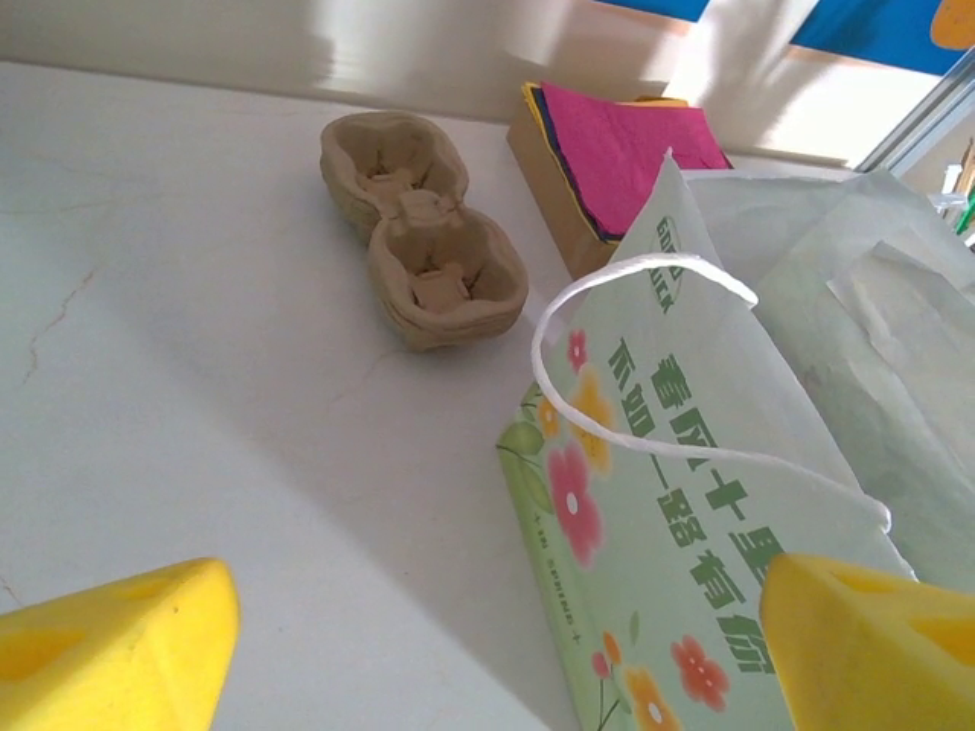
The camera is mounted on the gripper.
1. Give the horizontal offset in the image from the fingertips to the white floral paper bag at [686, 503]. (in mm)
72 mm right or so.
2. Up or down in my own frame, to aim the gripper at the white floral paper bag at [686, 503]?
Go down.
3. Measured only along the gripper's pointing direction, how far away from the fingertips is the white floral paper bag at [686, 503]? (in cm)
About 11.2 cm along the axis.
